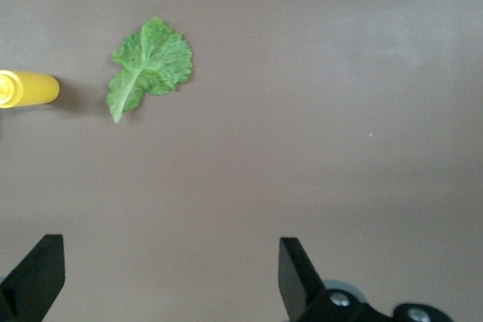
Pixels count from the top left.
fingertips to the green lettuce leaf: 17.7 inches
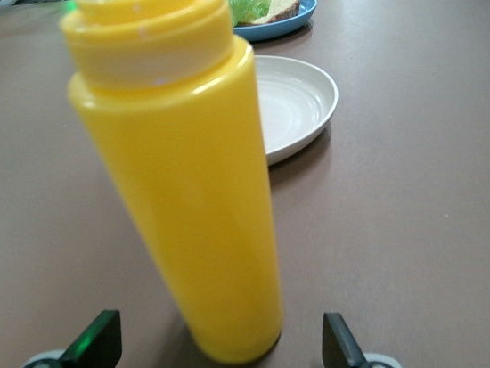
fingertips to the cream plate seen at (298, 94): 9.4 inches
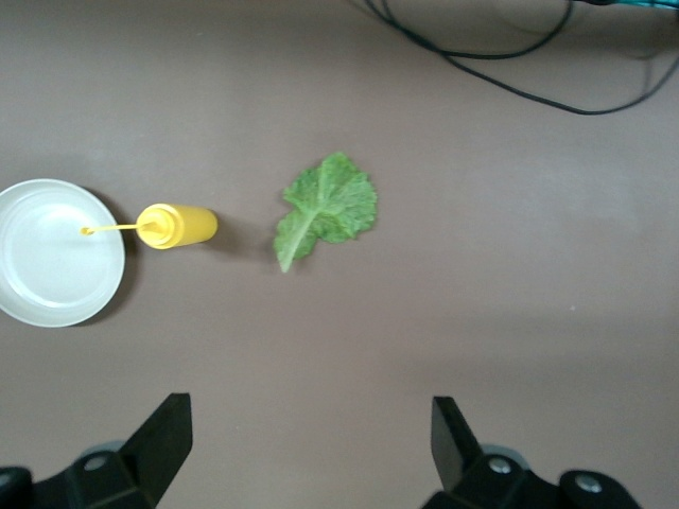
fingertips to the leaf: 16.2 inches
